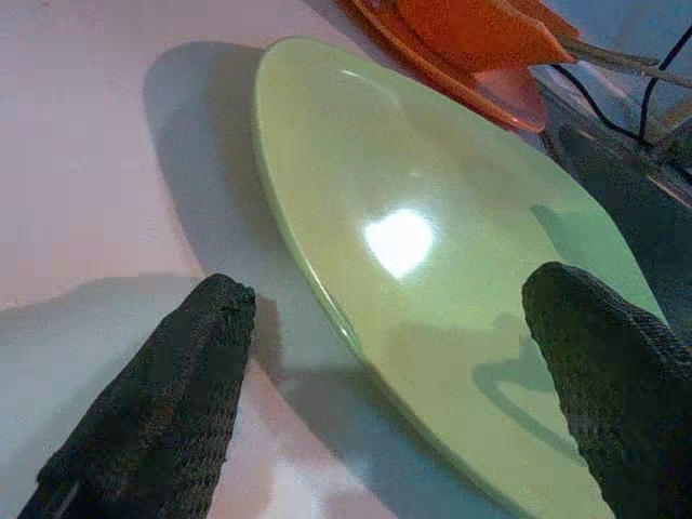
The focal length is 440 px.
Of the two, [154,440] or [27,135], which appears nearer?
[154,440]

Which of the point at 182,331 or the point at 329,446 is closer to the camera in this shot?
the point at 182,331

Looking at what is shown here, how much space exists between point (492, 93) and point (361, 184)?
0.218m

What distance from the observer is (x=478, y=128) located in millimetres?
239

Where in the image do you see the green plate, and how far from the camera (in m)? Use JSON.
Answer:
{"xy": [431, 281], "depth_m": 0.157}

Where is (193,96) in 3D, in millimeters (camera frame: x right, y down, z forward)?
(-51, -54, 144)

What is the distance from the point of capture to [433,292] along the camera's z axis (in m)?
0.153

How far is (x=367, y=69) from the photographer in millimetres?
194

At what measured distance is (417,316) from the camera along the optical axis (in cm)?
13.8

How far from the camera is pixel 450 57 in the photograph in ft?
0.980

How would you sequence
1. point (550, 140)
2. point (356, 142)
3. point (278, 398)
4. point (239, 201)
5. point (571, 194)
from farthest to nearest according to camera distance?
point (550, 140), point (571, 194), point (356, 142), point (239, 201), point (278, 398)

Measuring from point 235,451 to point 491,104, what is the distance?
273mm

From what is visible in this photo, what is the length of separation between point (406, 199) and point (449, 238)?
2.4 cm

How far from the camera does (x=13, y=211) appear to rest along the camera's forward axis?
9.3cm

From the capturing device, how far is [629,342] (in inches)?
2.84

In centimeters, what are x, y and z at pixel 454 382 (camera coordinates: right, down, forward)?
(3.0, 3.5, 12.5)

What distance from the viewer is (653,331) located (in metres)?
0.072

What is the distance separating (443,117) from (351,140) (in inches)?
3.04
